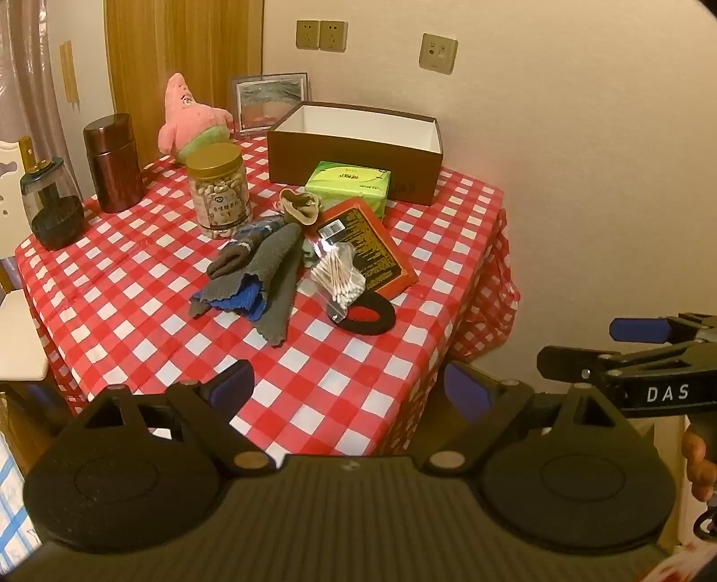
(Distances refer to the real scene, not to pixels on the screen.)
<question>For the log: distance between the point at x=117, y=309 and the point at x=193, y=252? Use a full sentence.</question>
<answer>Going straight from the point at x=117, y=309 to the point at x=193, y=252 covers 15.8 centimetres.</answer>
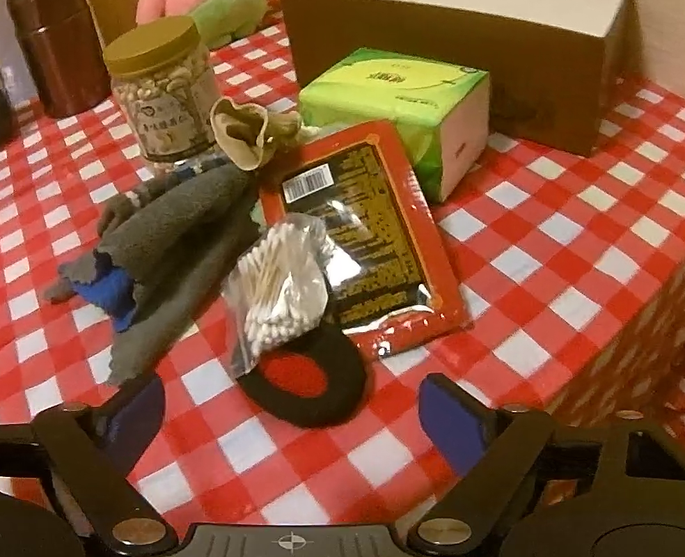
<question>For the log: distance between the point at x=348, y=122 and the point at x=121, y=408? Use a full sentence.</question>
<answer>Going straight from the point at x=348, y=122 to the point at x=121, y=408 covers 33.3 centimetres.</answer>
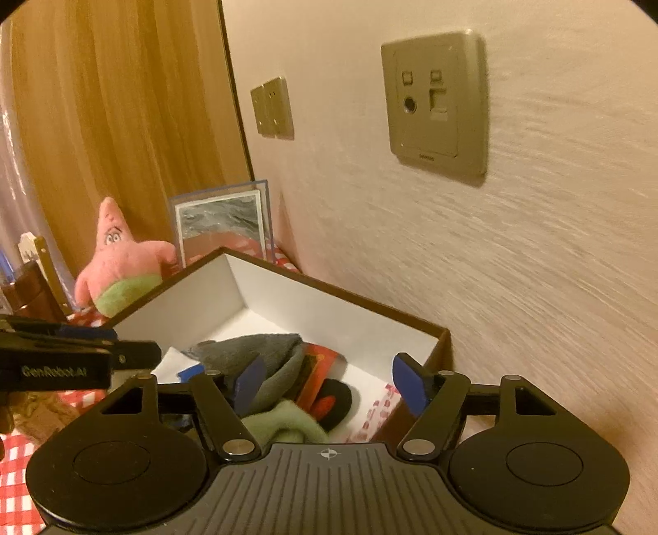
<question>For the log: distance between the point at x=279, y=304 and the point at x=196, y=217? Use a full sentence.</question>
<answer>Going straight from the point at x=279, y=304 to the point at x=196, y=217 covers 27.3 centimetres.</answer>
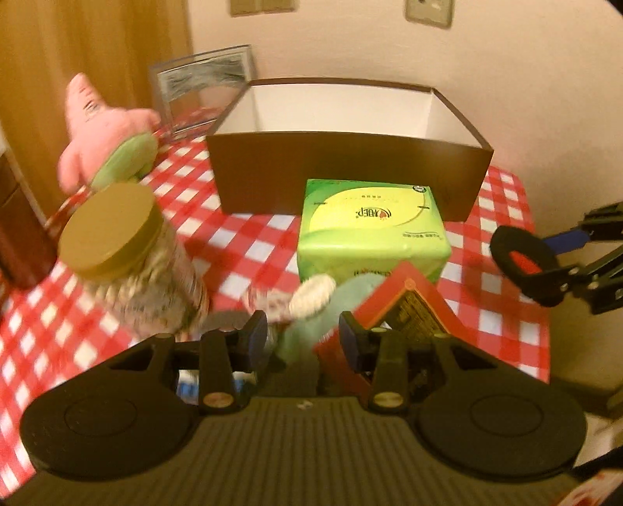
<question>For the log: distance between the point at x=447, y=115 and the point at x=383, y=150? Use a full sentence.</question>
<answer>Going straight from the point at x=447, y=115 to the point at x=383, y=150 covers 20.7 centimetres.</answer>
